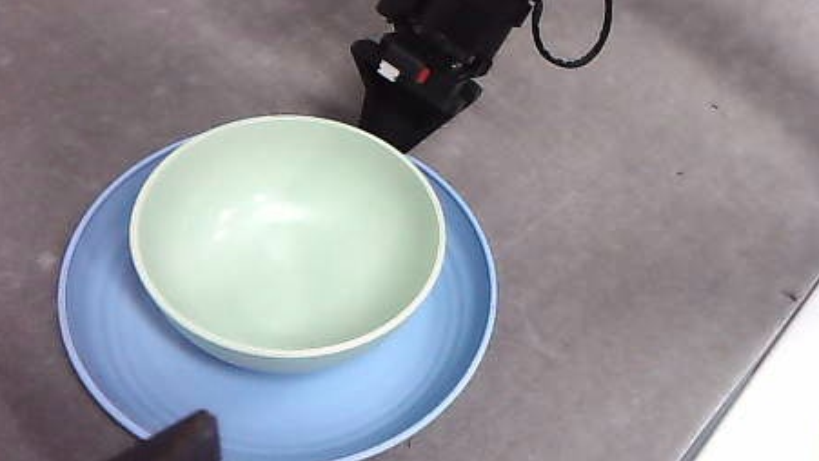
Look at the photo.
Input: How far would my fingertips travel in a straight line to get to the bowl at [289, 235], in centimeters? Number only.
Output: 33.8
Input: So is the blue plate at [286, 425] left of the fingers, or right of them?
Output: left
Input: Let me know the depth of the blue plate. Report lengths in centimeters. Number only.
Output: 37.2
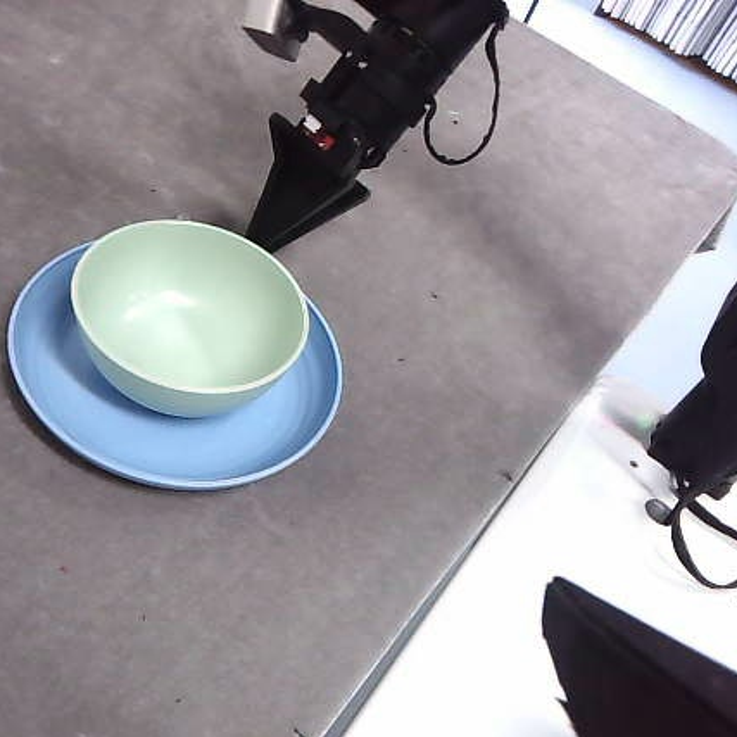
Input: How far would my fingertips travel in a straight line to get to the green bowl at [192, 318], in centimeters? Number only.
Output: 39.3
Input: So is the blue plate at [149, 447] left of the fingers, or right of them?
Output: left
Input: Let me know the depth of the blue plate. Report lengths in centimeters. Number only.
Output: 43.8
